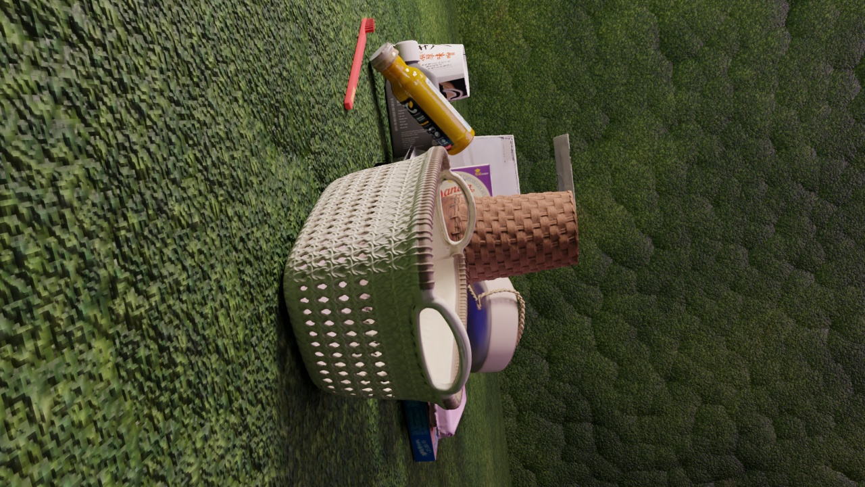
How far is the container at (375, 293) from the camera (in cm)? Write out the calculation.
Edge pixels: (433, 148), (431, 402)
Physical size ~ 23.1 cm
Size in the image = sqrt((433 - 431)**2 + (402 - 148)**2) = 254 px
Focal length ~ 620 px
Distance = focal length * physical size / size in the image = 620 * 23.1 / 254 = 56.4 cm
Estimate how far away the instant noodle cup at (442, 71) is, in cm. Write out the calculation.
Edge pixels: (396, 48), (464, 48)
Physical size ~ 11.5 cm
Size in the image = 464 - 396 = 68 px
Distance = focal length * physical size / size in the image = 620 * 11.5 / 68 = 104.9 cm
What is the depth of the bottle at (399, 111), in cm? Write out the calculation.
Edge pixels: (406, 40), (420, 146)
Physical size ~ 16.8 cm
Size in the image = sqrt((420 - 406)**2 + (146 - 40)**2) = 107 px
Distance = focal length * physical size / size in the image = 620 * 16.8 / 107 = 97.3 cm
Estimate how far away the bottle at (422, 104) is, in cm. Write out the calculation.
Edge pixels: (385, 43), (459, 153)
Physical size ~ 19.4 cm
Size in the image = sqrt((459 - 385)**2 + (153 - 43)**2) = 133 px
Distance = focal length * physical size / size in the image = 620 * 19.4 / 133 = 90.4 cm
